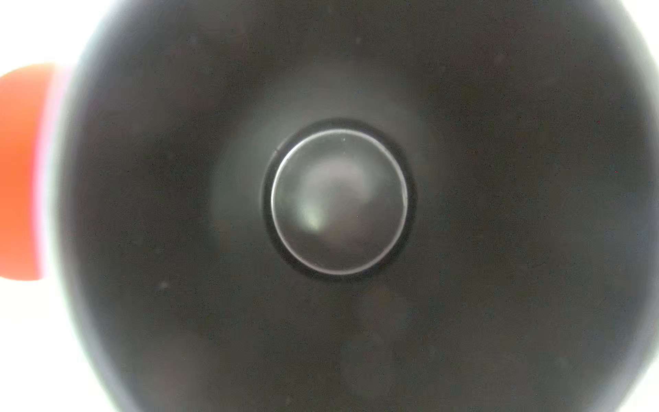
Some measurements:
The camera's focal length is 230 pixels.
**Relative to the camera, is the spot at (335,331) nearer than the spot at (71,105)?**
no

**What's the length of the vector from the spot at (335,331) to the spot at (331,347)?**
0.9 cm

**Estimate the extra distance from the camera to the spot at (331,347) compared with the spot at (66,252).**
4.0 cm

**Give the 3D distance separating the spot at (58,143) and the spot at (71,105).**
0.7 cm

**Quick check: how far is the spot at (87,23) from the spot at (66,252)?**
4.0 cm

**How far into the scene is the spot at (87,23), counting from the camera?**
4.3 cm

